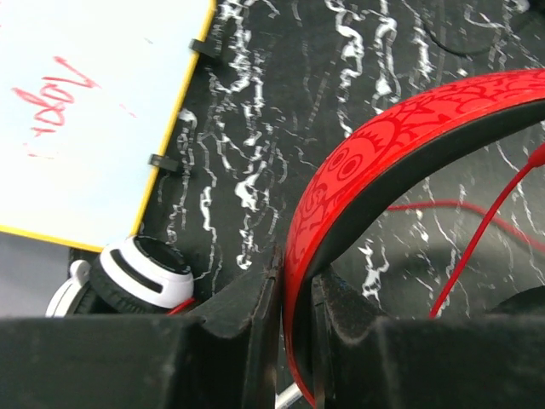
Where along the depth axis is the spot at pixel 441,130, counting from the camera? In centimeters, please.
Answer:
9.1 cm
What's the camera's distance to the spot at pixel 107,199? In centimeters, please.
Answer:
42.2 cm
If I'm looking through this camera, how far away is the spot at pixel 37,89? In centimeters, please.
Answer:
38.6 cm
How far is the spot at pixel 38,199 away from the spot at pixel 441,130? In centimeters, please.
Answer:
40.9 cm
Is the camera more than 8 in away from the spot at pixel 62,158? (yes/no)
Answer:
Yes
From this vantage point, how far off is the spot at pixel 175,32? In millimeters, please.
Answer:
452 mm
